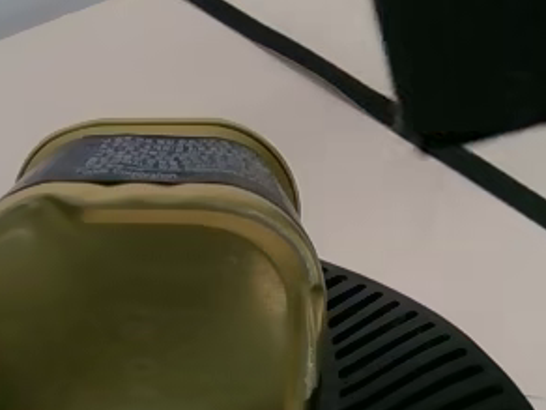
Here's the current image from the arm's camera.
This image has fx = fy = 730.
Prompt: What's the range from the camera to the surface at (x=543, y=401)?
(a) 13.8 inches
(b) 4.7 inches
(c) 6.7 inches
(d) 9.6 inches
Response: a

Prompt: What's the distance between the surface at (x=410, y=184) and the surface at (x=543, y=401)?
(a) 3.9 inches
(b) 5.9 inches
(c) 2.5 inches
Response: b

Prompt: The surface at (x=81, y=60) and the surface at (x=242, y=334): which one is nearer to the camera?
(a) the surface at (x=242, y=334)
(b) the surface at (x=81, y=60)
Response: a

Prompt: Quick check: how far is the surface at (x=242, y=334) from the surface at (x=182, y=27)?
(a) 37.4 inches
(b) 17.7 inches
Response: b

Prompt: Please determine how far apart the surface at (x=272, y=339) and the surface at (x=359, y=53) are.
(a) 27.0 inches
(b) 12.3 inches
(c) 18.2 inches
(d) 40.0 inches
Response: c

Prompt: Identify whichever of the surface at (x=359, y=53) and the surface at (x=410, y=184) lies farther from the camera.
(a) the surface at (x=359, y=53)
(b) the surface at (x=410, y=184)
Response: a

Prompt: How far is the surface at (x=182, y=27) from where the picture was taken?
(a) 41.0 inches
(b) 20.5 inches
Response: b

